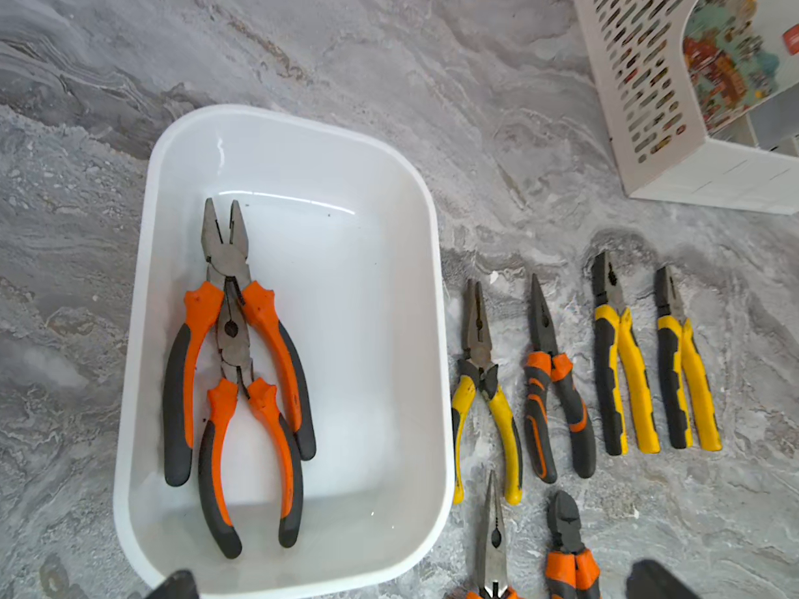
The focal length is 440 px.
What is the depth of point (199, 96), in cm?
31.1
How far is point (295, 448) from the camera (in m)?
0.263
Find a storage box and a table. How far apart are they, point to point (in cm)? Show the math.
Storage box: at (437, 338), depth ≈ 26.5 cm
Table: at (5, 204), depth ≈ 25.0 cm
Offset across the image ≈ 25.8 cm
Depth offset = 26.5 - 25.0 = 1.5 cm
Straight-line distance = √(offset across the image² + depth offset²) = √(25.8² + 1.5²) = 25.8 cm
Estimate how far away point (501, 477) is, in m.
0.328
